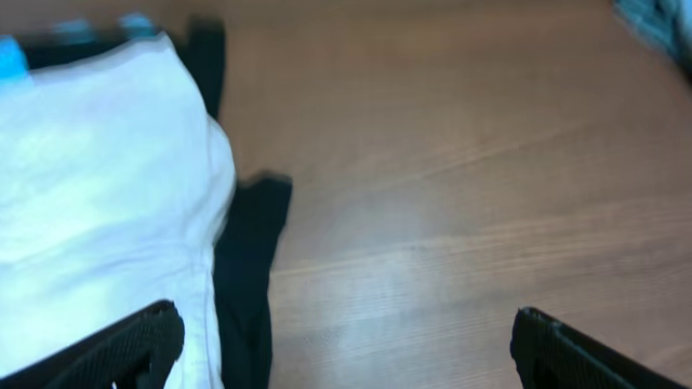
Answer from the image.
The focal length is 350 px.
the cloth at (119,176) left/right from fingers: 229 mm to the left
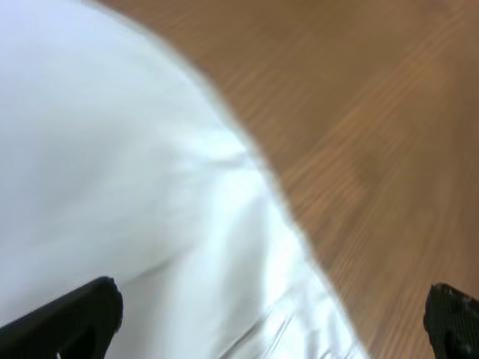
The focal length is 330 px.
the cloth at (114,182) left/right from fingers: 110 mm to the left
